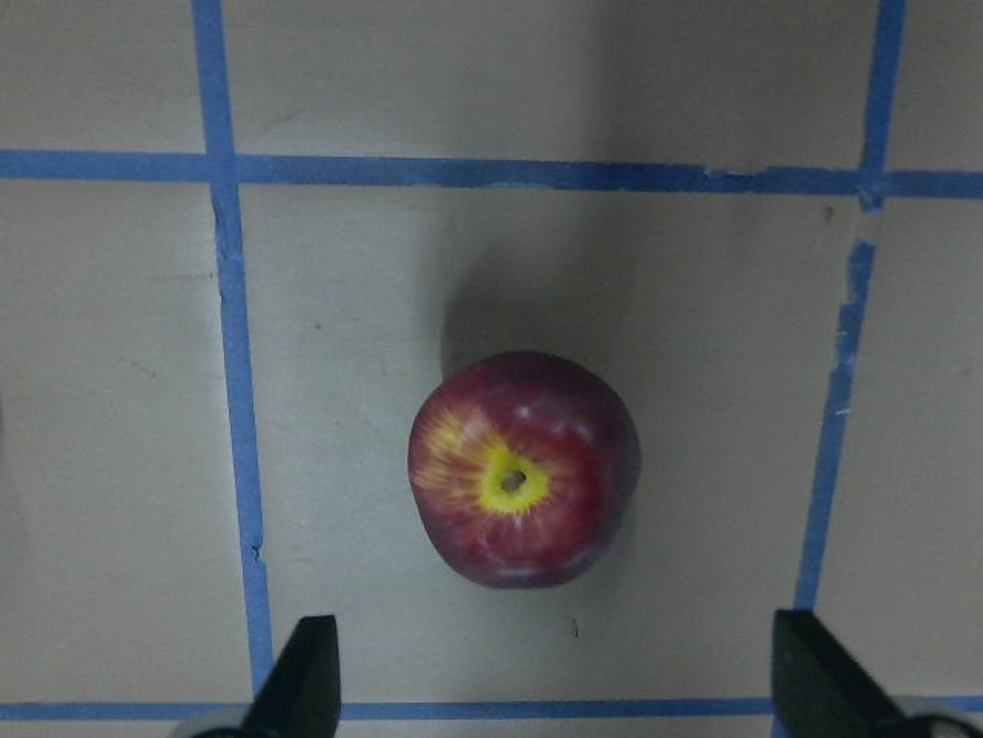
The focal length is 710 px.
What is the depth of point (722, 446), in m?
0.294
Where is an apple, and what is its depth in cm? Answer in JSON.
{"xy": [524, 445], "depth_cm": 21.2}
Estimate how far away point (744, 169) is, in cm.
26.1
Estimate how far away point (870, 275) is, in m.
0.275
